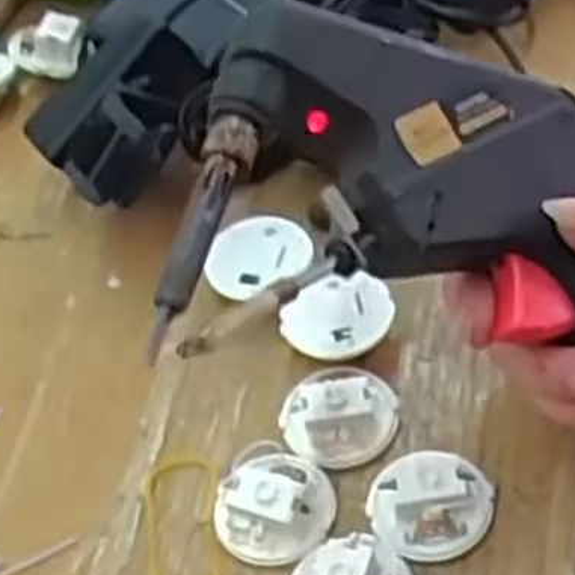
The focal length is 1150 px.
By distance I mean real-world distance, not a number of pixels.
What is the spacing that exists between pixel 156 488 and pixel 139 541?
0.019 meters

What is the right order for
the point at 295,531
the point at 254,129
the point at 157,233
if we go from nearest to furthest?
1. the point at 254,129
2. the point at 295,531
3. the point at 157,233

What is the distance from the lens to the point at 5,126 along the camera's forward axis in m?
0.519

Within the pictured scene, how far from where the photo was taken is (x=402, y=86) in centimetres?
30.8

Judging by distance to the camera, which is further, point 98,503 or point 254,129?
point 98,503

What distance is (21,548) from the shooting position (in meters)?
0.378

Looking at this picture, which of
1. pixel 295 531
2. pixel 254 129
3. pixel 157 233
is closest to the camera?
pixel 254 129

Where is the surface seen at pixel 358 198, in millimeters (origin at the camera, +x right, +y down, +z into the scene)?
(18, -23, 296)

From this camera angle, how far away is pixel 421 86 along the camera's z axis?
31.2 cm

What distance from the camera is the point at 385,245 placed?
0.978ft

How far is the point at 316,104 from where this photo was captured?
301 millimetres

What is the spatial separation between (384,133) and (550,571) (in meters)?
0.143

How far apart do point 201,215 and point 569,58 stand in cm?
28.3

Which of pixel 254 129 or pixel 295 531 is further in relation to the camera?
pixel 295 531

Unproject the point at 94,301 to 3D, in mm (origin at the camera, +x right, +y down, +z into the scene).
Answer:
(-74, 6, 444)

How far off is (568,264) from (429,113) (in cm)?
5.6

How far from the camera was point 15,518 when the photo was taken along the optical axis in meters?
0.385

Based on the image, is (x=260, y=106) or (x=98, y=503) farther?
(x=98, y=503)

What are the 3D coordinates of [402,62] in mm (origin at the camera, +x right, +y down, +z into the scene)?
(31, -60, 310)

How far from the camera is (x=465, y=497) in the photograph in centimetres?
34.6

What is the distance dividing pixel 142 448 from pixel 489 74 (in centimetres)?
17.1

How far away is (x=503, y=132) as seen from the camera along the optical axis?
1.040ft

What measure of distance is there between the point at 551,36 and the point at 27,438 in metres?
0.281
